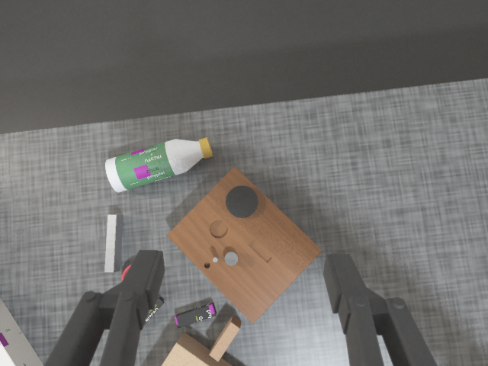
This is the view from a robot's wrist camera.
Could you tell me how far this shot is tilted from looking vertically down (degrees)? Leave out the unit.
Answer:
8
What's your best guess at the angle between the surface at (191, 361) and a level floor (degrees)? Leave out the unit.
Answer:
0
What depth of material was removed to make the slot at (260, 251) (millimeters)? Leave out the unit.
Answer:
3
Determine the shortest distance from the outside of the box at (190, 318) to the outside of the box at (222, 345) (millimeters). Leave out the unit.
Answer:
21
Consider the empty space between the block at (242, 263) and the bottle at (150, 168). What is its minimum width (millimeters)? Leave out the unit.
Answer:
38
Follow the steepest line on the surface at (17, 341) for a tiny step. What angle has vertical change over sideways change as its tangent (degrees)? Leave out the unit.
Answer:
90
